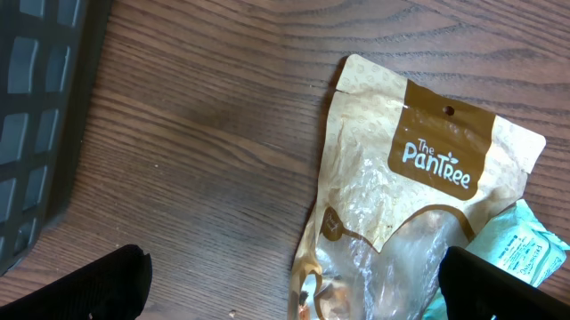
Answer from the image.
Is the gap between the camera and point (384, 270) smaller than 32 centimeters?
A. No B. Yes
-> B. Yes
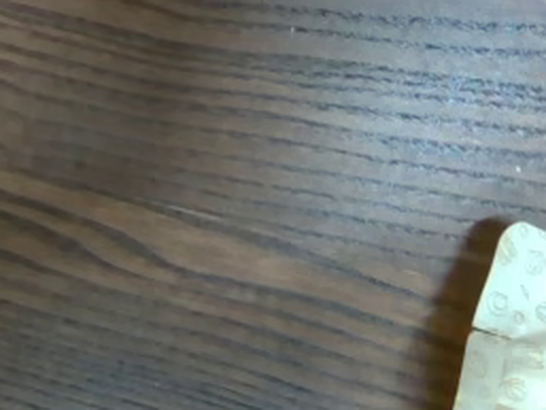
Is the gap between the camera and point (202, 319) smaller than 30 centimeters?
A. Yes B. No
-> A. Yes
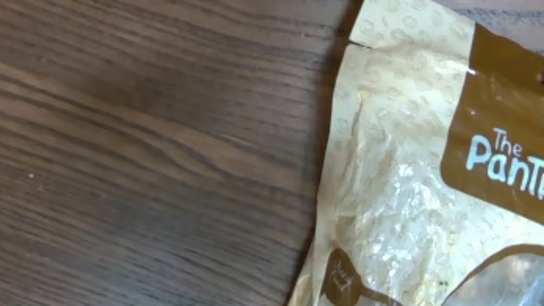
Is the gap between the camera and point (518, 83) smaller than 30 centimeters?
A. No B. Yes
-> B. Yes
